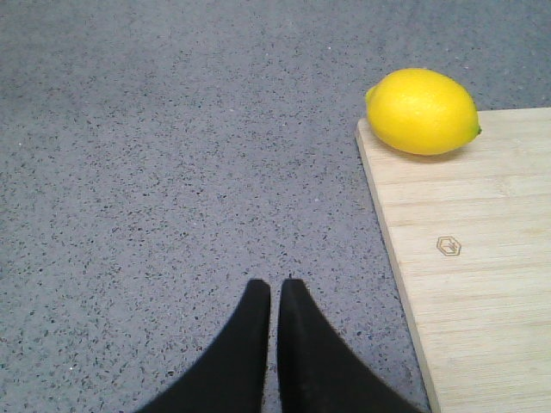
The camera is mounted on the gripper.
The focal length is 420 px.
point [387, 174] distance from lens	350 millimetres
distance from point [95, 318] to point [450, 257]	252 millimetres
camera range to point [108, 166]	378 millimetres
